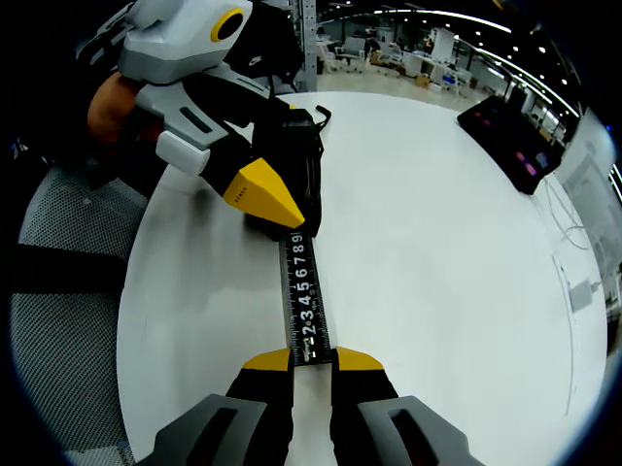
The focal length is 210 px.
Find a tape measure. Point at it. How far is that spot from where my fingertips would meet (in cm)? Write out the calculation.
Where the fingertips would meet: pixel (319, 341), depth: about 12.5 cm
Tape measure: pixel (305, 319), depth: about 11.5 cm
Forward = object depth - fingertip depth = 11.5 - 12.5 = -1.0 cm
Right of the fingertips: about -0.9 cm
Down from the fingertips: about -2.0 cm
Total distance = sqrt(forward^2 + right^2 + down^2) = sqrt((-1.0)^2 + (-0.9)^2 + (-2.0)^2) = 2.4 cm
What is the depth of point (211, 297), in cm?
15.0
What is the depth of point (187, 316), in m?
0.14
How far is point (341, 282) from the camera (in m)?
0.15
